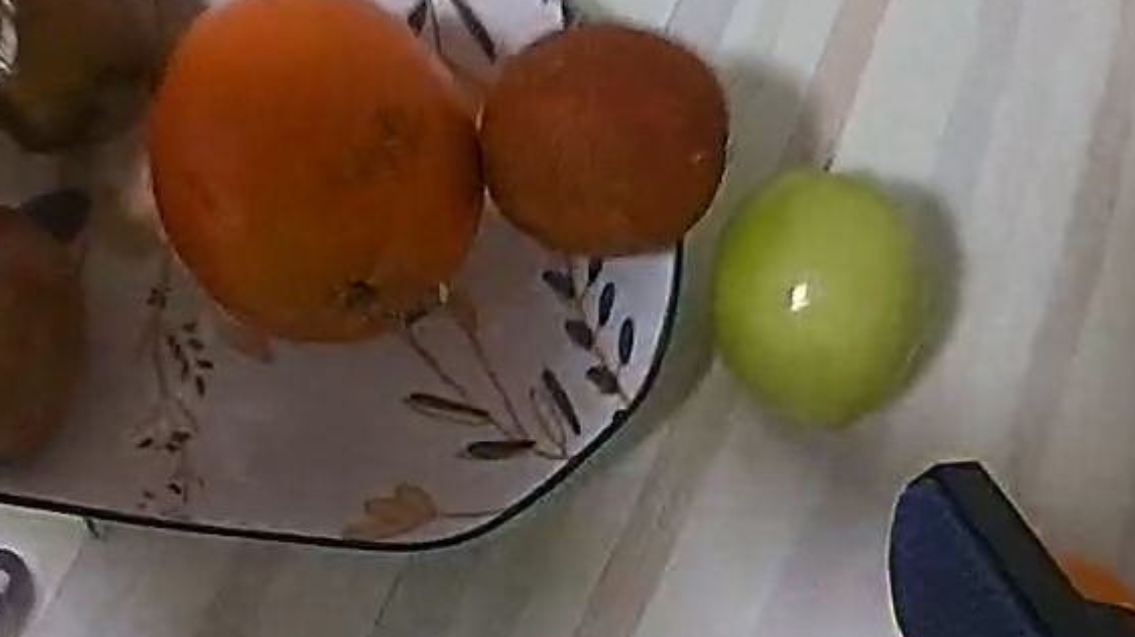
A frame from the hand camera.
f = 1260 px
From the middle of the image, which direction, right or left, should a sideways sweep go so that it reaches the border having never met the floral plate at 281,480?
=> Right
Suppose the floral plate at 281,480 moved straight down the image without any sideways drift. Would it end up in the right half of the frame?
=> No
